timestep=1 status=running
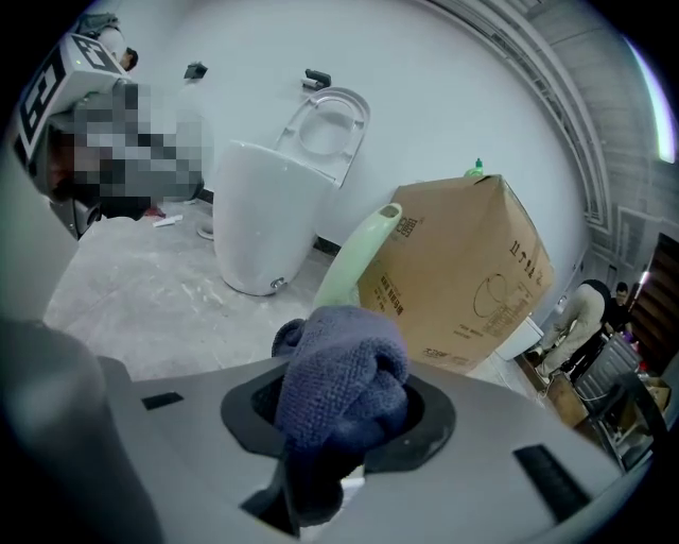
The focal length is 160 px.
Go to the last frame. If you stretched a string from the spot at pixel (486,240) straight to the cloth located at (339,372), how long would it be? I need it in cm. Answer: 44.2 cm or so.
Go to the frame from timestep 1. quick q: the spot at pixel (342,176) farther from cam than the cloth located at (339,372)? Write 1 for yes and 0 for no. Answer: 1
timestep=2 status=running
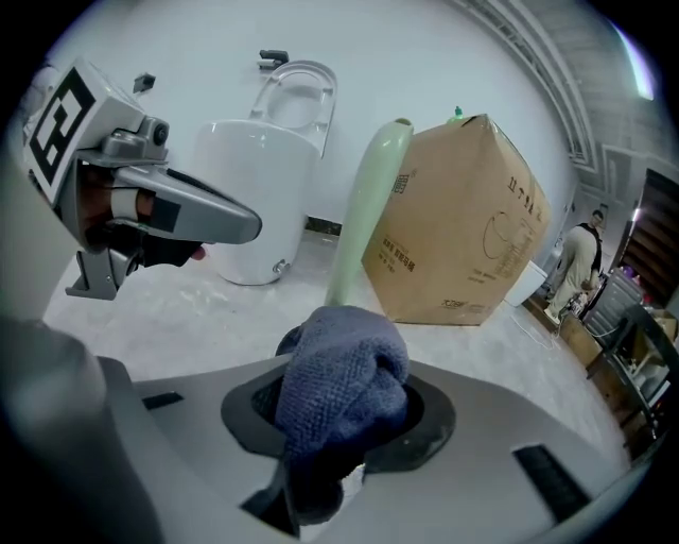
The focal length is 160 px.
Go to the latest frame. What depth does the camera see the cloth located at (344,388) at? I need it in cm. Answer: It's roughly 5.8 cm from the lens.
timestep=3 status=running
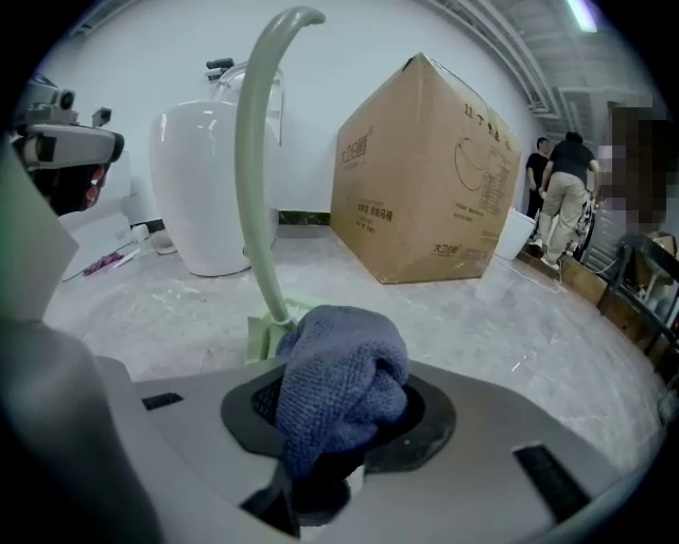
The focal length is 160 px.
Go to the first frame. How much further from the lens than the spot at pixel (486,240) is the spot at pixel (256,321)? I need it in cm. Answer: By about 12.1 cm.
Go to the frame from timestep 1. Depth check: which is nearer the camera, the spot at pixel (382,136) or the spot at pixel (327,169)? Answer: Looks like the spot at pixel (327,169).
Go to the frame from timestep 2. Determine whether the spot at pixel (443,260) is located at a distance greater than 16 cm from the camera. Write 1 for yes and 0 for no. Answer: 1
